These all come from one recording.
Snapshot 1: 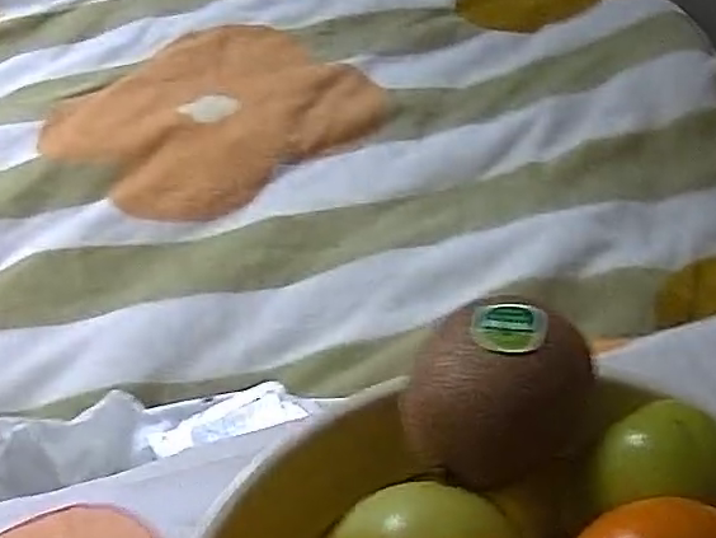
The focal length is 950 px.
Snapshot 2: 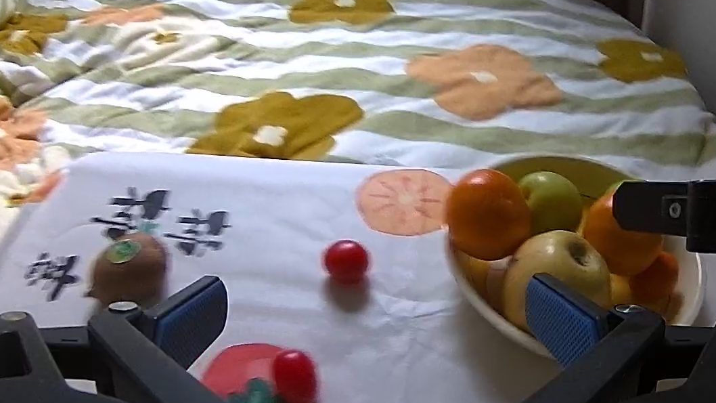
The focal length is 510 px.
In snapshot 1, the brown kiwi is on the right.
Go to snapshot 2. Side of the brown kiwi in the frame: left.
